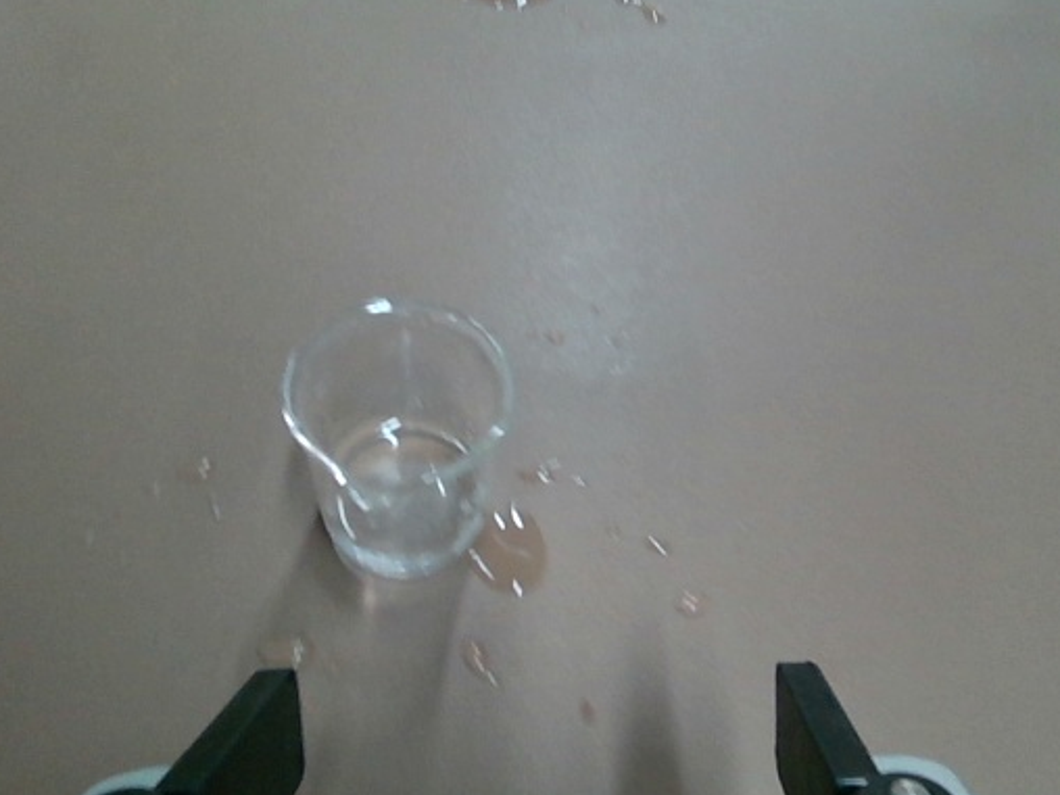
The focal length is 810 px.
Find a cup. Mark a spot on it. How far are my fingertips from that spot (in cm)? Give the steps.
Where the fingertips would meet: pixel (541, 677), depth: about 16.4 cm
Cup: pixel (397, 395), depth: about 24.9 cm
Ahead = object depth - fingertip depth = 24.9 - 16.4 = 8.5 cm
Right of the fingertips: about -5.0 cm
Down from the fingertips: about -5.6 cm
Total distance = sqrt(ahead^2 + right^2 + down^2) = sqrt(8.5^2 + (-5.0)^2 + (-5.6)^2) = 11.3 cm
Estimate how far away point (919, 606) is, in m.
0.235
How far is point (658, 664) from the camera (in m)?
0.214
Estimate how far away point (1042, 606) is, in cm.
24.2
